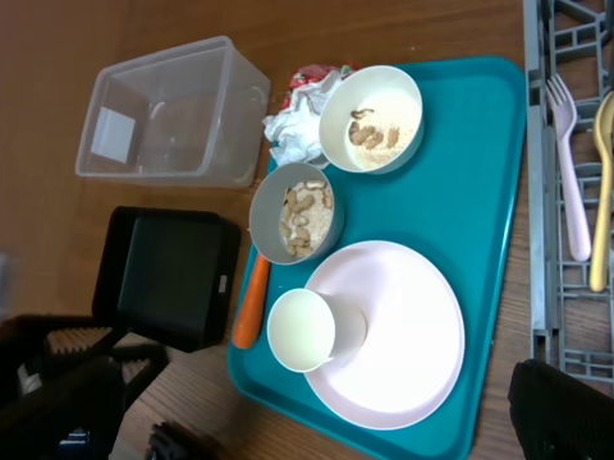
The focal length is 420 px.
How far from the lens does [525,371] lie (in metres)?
0.088

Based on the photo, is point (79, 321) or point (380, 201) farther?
point (380, 201)

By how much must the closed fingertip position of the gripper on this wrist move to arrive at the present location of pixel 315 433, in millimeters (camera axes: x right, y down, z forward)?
(8, 192, 365)

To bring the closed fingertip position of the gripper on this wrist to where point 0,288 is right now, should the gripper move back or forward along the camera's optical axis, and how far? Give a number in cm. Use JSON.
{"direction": "forward", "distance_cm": 15.0}

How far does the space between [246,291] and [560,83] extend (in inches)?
15.68

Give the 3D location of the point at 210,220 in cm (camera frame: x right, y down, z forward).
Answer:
(-13.7, -1.4, 59.5)

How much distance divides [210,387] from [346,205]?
1.005 ft

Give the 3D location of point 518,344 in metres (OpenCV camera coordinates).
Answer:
(0.188, 0.102, 0.362)

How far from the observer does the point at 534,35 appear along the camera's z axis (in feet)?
1.001

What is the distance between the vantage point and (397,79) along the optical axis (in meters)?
0.436

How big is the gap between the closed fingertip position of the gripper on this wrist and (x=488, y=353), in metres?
0.322

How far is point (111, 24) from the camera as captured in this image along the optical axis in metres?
0.863

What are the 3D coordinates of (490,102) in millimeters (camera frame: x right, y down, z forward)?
(186, -129, 413)

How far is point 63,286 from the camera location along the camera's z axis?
0.825 meters

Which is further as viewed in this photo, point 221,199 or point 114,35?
point 114,35

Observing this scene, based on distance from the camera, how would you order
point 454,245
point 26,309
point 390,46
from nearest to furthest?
point 454,245
point 390,46
point 26,309

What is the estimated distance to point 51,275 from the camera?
0.847 meters

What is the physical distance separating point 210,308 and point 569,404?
1.642 feet

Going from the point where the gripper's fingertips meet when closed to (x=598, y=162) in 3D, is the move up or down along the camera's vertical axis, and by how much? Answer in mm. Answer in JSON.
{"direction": "up", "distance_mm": 91}

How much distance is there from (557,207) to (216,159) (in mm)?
365

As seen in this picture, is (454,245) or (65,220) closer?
(454,245)

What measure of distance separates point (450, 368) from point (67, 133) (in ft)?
2.699

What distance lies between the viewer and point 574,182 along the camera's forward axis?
33.2 cm

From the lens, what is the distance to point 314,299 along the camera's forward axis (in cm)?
38.4

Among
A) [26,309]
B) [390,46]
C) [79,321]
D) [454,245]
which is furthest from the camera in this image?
[26,309]

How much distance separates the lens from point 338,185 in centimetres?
49.9

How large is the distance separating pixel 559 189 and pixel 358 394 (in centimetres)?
27.6
